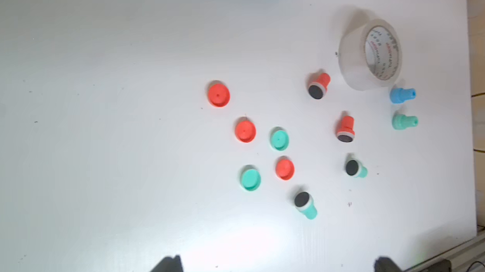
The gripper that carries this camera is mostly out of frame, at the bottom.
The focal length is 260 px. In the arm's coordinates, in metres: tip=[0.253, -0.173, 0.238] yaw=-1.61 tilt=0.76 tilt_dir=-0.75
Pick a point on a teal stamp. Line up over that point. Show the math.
Teal stamp: at (404, 121)
Where the gripper would land: (169, 186)
Gap right in the picture ≈ 0.378 m
Gap up in the picture ≈ 0.082 m
Picture right, in the arm's axes = (cos(yaw), sin(yaw)) = (cos(-1.61), sin(-1.61)) = (-0.039, -0.999)
Picture up, in the arm's axes = (-sin(yaw), cos(yaw)) = (0.999, -0.039)
Move = gap right × picture right + gap up × picture up = 0.378 × (-0.039, -0.999) + 0.082 × (0.999, -0.039) = (0.067, -0.381) m
New position = tip + move = (0.253, -0.173) + (0.067, -0.381) = (0.320, -0.554) m
Length of the move = √(0.067² + (-0.381)²) = 0.387 m
Lined up already (within 0.02 m)? 0.387 ≥ 0.02, so no
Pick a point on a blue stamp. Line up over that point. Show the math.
Blue stamp: at (402, 96)
Where the gripper would land: (169, 186)
Gap right in the picture ≈ 0.373 m
Gap up in the picture ≈ 0.124 m
Picture right, in the arm's axes = (cos(yaw), sin(yaw)) = (cos(-1.61), sin(-1.61)) = (-0.039, -0.999)
Picture up, in the arm's axes = (-sin(yaw), cos(yaw)) = (0.999, -0.039)
Move = gap right × picture right + gap up × picture up = 0.373 × (-0.039, -0.999) + 0.124 × (0.999, -0.039) = (0.109, -0.377) m
New position = tip + move = (0.253, -0.173) + (0.109, -0.377) = (0.362, -0.550) m
Length of the move = √(0.109² + (-0.377)²) = 0.392 m
Lined up already (within 0.02 m)? 0.392 ≥ 0.02, so no
